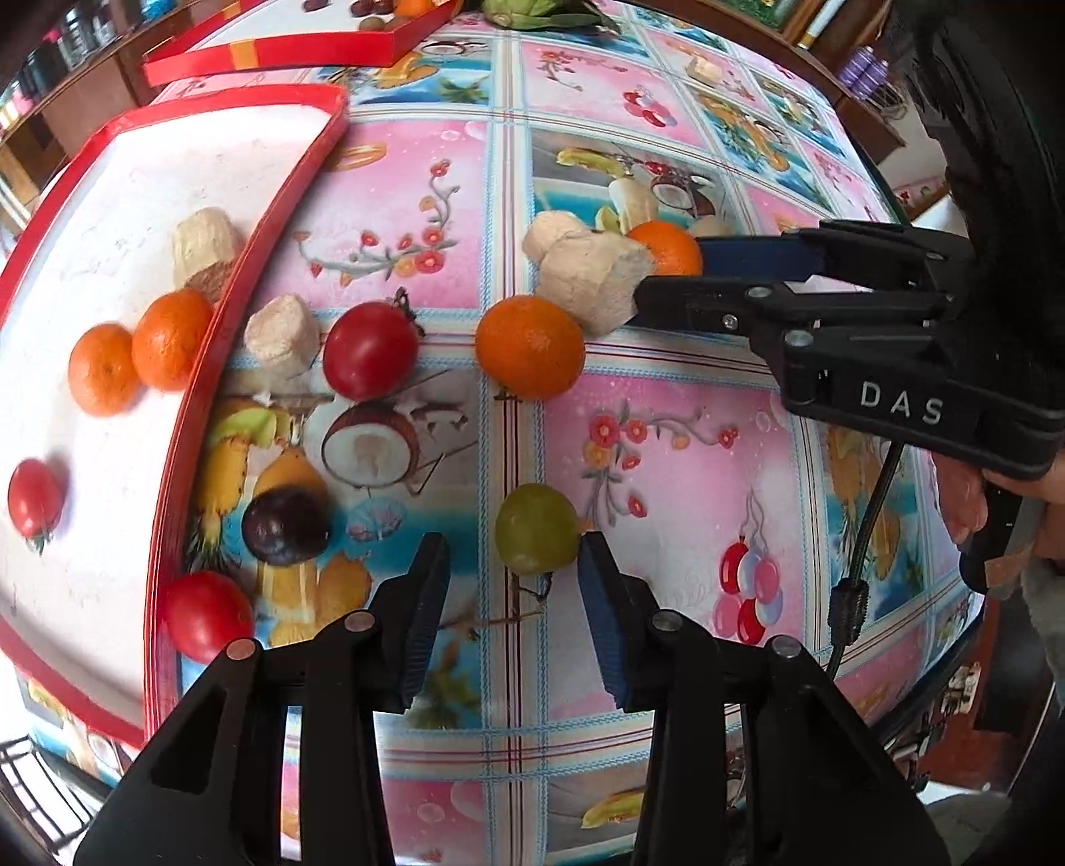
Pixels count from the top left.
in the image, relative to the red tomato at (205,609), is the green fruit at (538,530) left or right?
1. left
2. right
2
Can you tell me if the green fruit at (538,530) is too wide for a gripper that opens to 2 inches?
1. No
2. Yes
1
